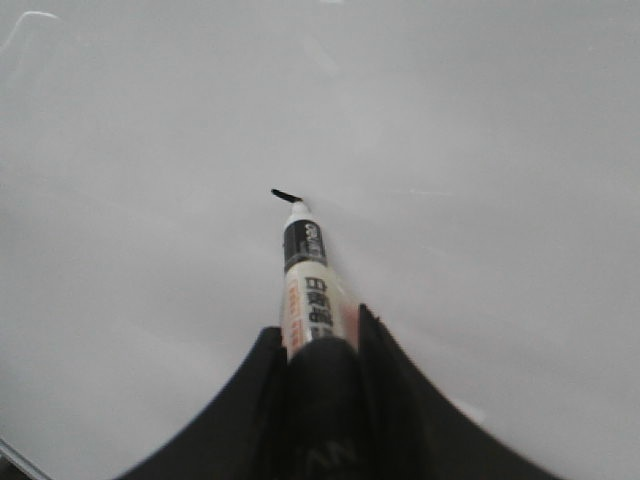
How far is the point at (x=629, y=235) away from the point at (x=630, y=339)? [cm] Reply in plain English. The 3D distance between the point at (x=629, y=235) and the point at (x=630, y=339) comes to 3.9 cm.
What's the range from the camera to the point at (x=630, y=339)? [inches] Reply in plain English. The depth of the point at (x=630, y=339) is 7.3 in.
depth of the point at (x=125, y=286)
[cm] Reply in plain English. The point at (x=125, y=286) sits 27.5 cm from the camera.
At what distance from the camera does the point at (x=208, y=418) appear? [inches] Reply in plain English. The estimated depth of the point at (x=208, y=418) from the camera is 3.0 in.
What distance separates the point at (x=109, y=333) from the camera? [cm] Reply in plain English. The estimated depth of the point at (x=109, y=333) from the camera is 28.7 cm.
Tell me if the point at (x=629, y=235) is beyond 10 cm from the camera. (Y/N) Y
